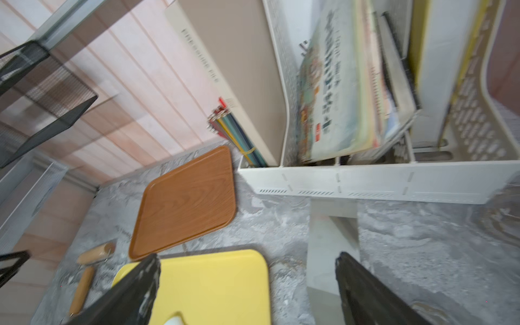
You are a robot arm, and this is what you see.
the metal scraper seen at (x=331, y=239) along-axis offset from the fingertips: 0.146 m
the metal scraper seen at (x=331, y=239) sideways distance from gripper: 0.130 m to the right
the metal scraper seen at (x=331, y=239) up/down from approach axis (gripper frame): 0.149 m down
